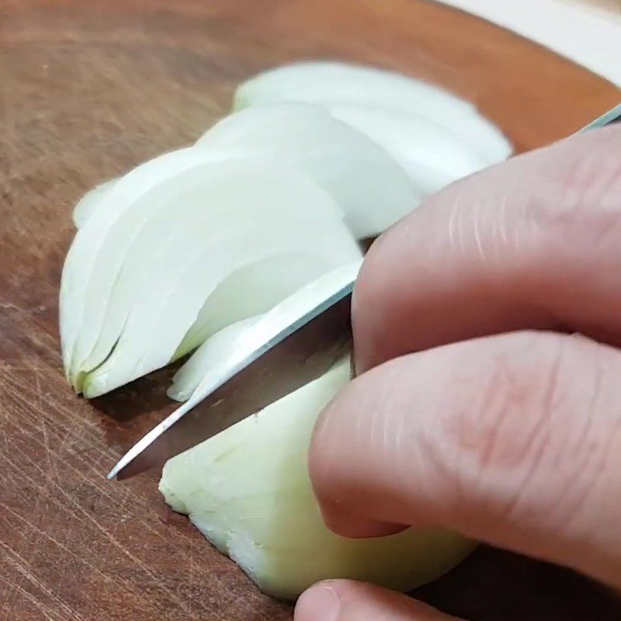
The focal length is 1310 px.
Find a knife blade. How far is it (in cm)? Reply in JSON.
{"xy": [257, 371], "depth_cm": 15.0}
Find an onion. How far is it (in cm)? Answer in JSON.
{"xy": [285, 507], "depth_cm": 16.1}
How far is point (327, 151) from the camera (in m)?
0.192
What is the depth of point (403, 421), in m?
0.126
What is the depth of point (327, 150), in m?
0.192
